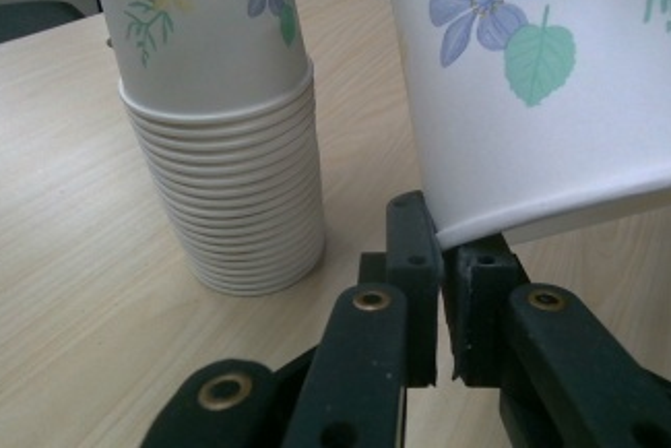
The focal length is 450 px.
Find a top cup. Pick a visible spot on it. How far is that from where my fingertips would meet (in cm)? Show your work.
Where the fingertips would meet: pixel (428, 230), depth ≈ 11.4 cm
Top cup: pixel (199, 9), depth ≈ 13.4 cm
Ahead = object depth - fingertip depth = 13.4 - 11.4 = 2.0 cm
Right of the fingertips ≈ -6.7 cm
Down from the fingertips ≈ -6.5 cm
Straight-line distance = √(ahead² + right² + down²) = √(2.0² + (-6.7)² + (-6.5)²) = 9.5 cm
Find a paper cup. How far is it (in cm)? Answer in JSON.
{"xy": [581, 122], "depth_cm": 7.8}
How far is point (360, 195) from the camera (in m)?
0.28
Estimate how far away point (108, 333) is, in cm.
20.2
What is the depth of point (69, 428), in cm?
17.2
